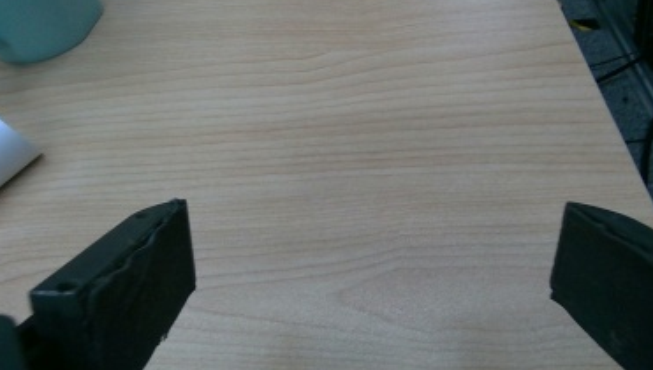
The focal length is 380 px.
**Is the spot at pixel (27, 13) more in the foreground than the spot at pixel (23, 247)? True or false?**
False.

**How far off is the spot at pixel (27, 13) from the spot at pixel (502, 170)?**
I get 25.0cm.

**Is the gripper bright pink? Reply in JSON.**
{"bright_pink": false, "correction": "The gripper's jaws are black."}

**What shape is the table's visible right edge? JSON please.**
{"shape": "straight"}

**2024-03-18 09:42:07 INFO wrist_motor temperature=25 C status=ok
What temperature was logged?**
The logged wrist motor temperature was 25 C.

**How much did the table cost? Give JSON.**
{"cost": null, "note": "The photo can't show what the table cost."}

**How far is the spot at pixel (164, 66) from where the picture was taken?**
Approximately 21.3cm.

